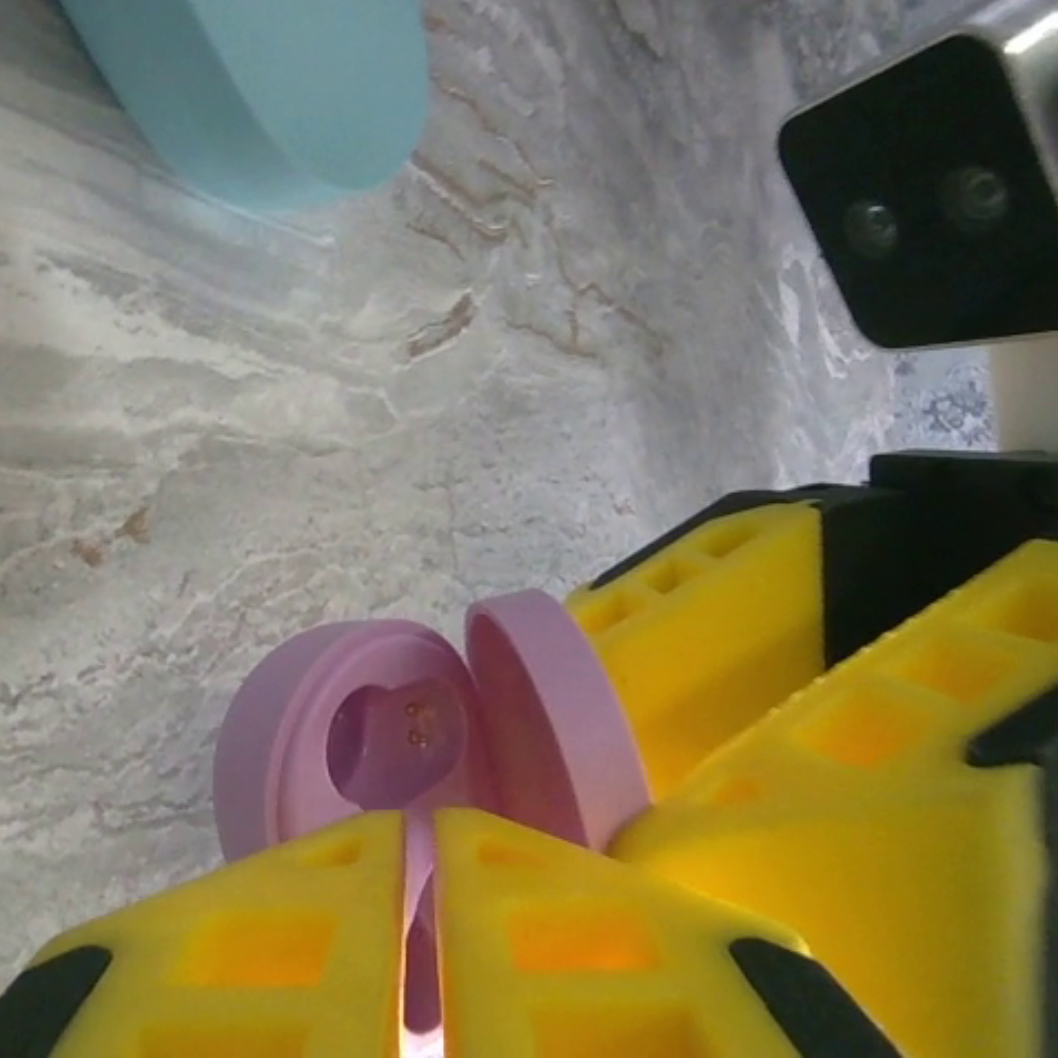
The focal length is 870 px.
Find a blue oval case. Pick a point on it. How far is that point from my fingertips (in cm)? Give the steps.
Where the fingertips would meet: at (413, 854), depth ≈ 9.3 cm
Blue oval case: at (273, 98), depth ≈ 9.9 cm
Ahead = object depth - fingertip depth = 9.9 - 9.3 = 0.6 cm
Right of the fingertips ≈ -1.6 cm
Down from the fingertips ≈ -8.4 cm
Total distance = √(ahead² + right² + down²) = √(0.6² + (-1.6)² + (-8.4)²) = 8.6 cm
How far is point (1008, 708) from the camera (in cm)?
7.9
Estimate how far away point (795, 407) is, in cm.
36.1
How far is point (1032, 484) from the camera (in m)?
0.12
